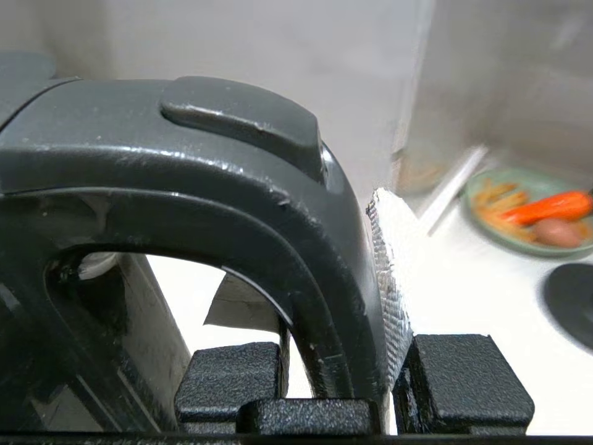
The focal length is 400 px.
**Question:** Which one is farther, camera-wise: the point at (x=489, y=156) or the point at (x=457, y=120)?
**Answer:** As for the point at (x=489, y=156) and the point at (x=457, y=120), the farther away is the point at (x=489, y=156).

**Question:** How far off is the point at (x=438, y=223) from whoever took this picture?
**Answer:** From where the picture was taken, the point at (x=438, y=223) is about 60.6 centimeters away.

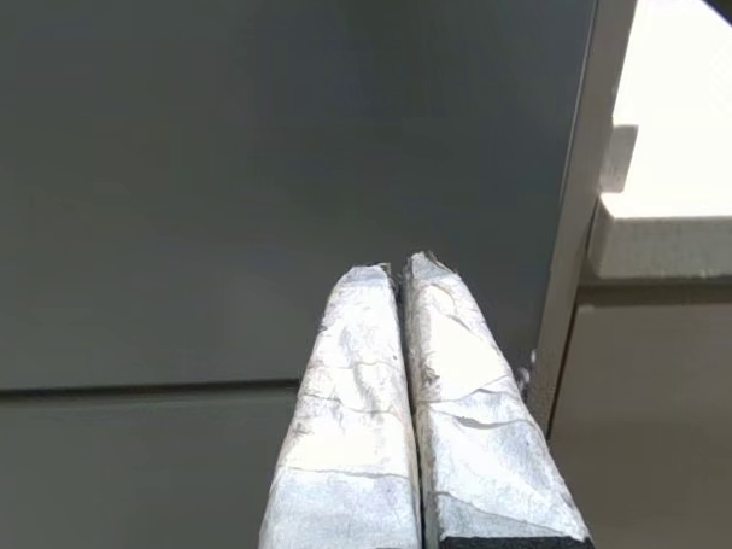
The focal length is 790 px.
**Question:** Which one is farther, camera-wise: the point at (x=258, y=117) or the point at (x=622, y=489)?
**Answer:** As for the point at (x=258, y=117) and the point at (x=622, y=489), the farther away is the point at (x=622, y=489).

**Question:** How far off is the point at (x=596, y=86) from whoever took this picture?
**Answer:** From where the picture was taken, the point at (x=596, y=86) is about 29.5 centimeters away.

